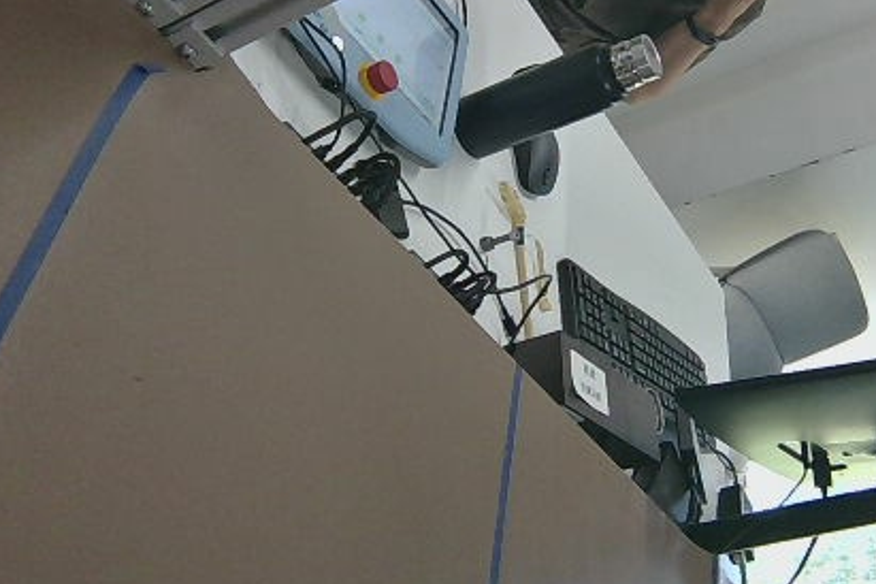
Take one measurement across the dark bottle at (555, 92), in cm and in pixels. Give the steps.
Physical size ≈ 6.7 cm
Opposite edges: (545, 64), (568, 124)
Size in the image = √((568 - 545)² + (124 - 64)²) = 64 px
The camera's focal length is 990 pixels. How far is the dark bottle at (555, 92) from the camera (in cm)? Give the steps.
Distance = focal length · physical size / size in the image = 990 · 6.7 / 64 = 103.6 cm
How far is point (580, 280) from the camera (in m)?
1.208
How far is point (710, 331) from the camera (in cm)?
168.0
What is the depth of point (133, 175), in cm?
51.4
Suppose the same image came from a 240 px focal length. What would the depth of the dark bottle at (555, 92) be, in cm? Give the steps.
Distance = focal length · physical size / size in the image = 240 · 6.7 / 64 = 25.1 cm
